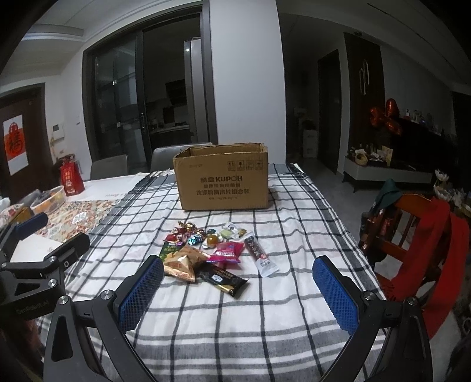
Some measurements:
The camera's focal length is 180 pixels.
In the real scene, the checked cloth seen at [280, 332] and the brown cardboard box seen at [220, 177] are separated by 352 millimeters, point to point.
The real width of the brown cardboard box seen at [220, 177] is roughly 228 millimeters.
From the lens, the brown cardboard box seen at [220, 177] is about 435 millimeters away.
